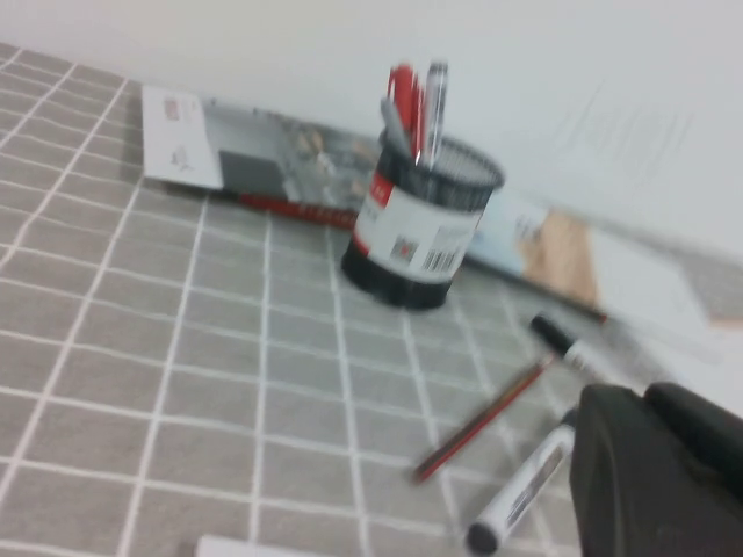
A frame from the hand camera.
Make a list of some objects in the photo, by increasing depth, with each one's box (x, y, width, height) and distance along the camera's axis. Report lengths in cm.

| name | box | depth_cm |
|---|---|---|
| white marker | [466, 408, 111, 148] | 31.7 |
| black pen holder | [341, 133, 164, 177] | 46.1 |
| silver pen | [381, 97, 30, 61] | 46.5 |
| red pen | [388, 64, 25, 72] | 47.9 |
| red pen | [411, 77, 14, 87] | 49.2 |
| silver pen | [421, 62, 27, 106] | 49.3 |
| white marker | [529, 313, 122, 82] | 49.6 |
| magazine | [143, 86, 566, 267] | 59.7 |

